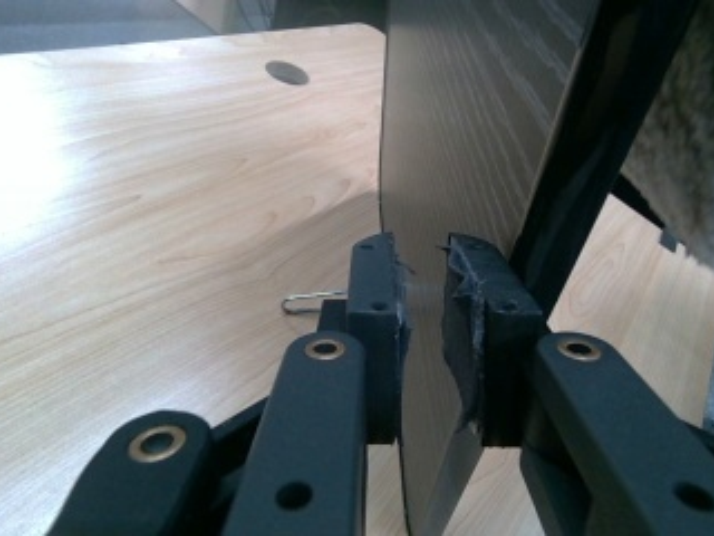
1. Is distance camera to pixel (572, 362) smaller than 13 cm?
yes
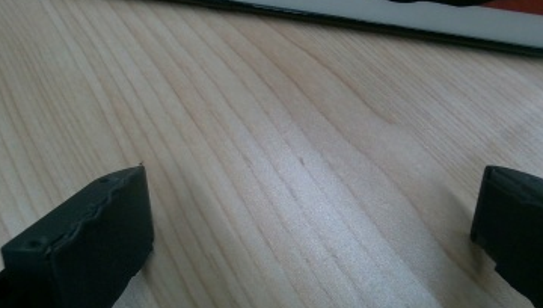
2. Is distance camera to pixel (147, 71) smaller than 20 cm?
yes
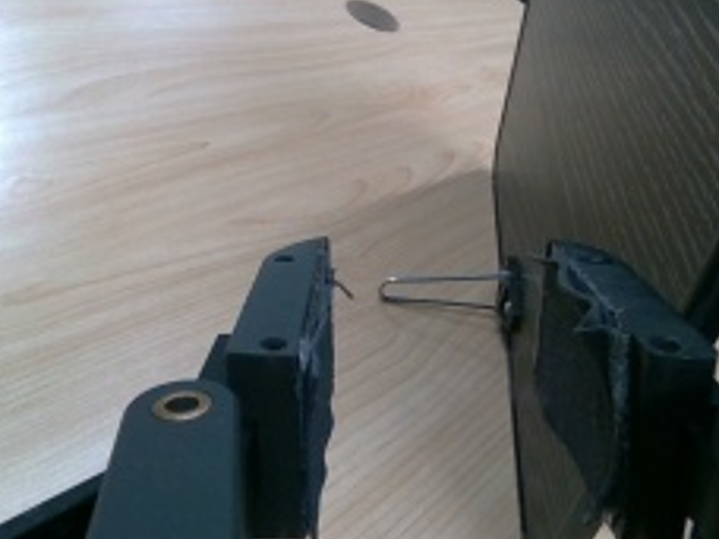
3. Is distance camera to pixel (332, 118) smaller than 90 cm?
yes
